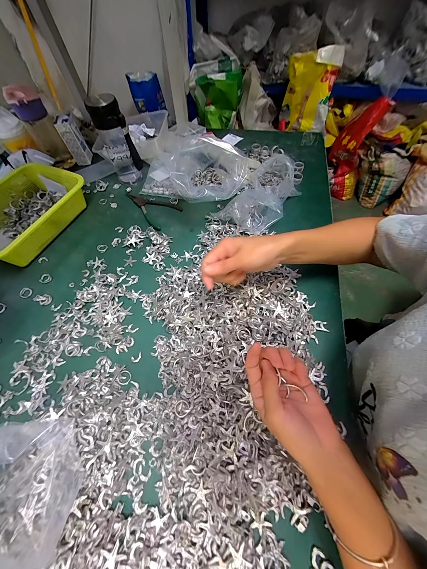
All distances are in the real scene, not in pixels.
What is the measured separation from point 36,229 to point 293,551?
2.188 ft

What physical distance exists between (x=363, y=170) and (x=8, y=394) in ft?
6.492

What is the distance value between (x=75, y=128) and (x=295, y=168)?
0.615 metres

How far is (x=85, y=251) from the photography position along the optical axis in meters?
0.471

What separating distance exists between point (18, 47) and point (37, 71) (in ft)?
0.465

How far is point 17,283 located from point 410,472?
2.137 ft

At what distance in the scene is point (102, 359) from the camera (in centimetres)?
35.4

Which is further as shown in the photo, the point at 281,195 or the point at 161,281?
the point at 281,195

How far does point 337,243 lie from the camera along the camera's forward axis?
32.1 cm

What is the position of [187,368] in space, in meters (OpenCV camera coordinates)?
(-0.040, 0.128, 0.316)

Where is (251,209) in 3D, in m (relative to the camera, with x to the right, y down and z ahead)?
(0.089, -0.176, 0.485)

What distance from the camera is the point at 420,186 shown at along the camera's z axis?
1.283m

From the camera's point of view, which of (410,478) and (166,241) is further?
(166,241)

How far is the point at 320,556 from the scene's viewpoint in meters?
0.236

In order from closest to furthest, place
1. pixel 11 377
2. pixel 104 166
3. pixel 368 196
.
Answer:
pixel 11 377
pixel 104 166
pixel 368 196

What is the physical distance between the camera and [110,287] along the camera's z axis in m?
0.416

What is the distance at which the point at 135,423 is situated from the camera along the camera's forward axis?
298 millimetres

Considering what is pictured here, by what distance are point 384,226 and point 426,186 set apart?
1.500 meters

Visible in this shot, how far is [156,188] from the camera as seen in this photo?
559 mm

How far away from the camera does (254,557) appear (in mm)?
235

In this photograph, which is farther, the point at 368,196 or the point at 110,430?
the point at 368,196

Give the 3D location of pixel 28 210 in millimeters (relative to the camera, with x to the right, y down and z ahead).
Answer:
(-445, -179, 499)

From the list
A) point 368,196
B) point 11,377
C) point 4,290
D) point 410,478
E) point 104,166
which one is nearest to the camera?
point 410,478
